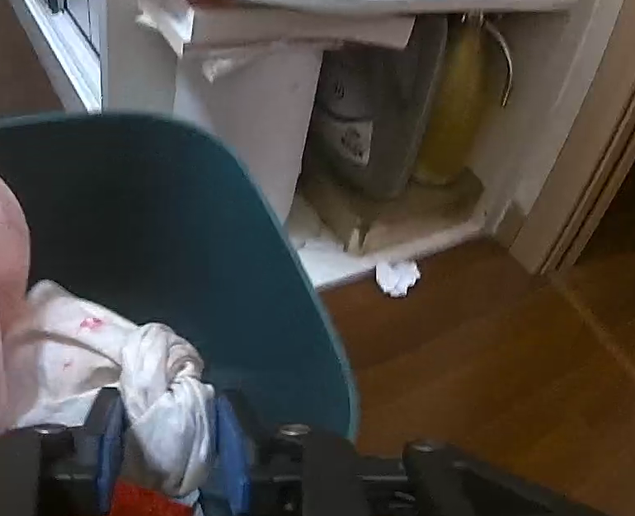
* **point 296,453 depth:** 0.097 m
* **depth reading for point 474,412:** 0.778 m
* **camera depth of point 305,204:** 0.943 m
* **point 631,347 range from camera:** 0.922 m
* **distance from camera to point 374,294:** 0.878 m
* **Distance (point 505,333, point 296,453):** 0.840 m
